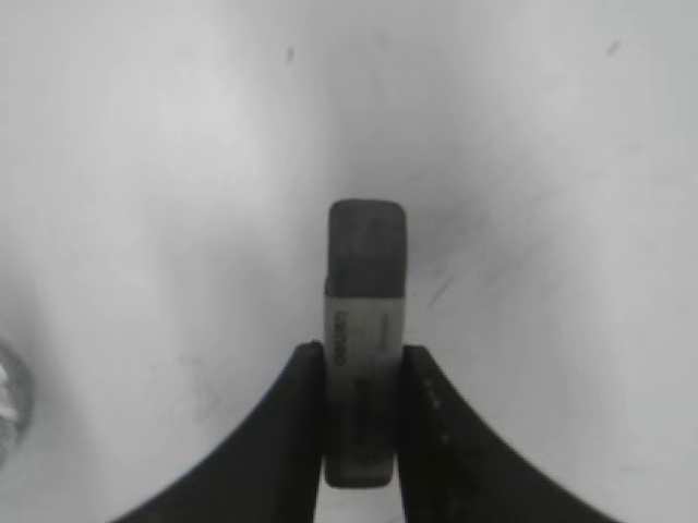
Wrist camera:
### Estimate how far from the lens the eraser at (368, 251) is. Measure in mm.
The eraser at (368, 251) lies at roughly 104 mm from the camera.

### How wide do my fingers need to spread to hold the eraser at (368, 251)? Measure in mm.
Width-wise, the eraser at (368, 251) comes in at 16 mm.

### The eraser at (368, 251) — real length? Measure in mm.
At full length, the eraser at (368, 251) measures close to 61 mm.

